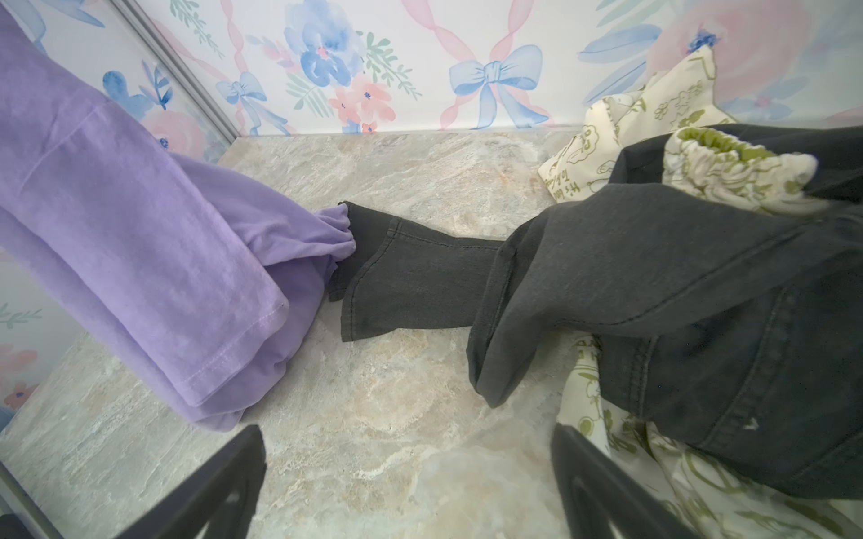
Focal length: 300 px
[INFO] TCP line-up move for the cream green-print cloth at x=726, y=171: right 21 centimetres and up 5 centimetres
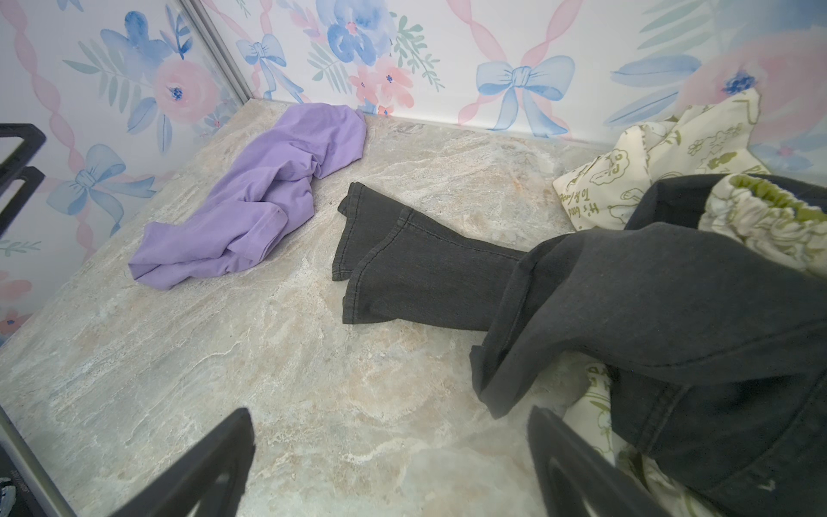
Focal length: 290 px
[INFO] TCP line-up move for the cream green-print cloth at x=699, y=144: right 32 centimetres and up 5 centimetres
